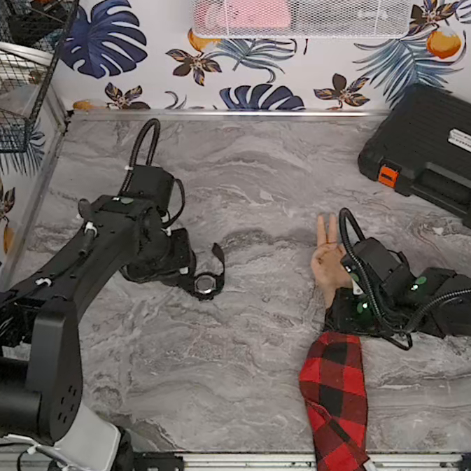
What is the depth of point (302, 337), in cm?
90.4
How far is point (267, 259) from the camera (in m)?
1.002
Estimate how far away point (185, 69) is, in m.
1.196
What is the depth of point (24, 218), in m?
1.120
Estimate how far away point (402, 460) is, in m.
0.792
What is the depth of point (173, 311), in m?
0.936
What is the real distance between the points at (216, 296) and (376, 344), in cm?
29.4
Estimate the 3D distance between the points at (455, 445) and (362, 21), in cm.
70.7
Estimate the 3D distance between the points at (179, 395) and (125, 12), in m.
0.739
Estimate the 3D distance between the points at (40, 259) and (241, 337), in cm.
42.3
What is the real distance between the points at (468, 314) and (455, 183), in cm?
49.1
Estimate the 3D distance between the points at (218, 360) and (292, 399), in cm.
13.9
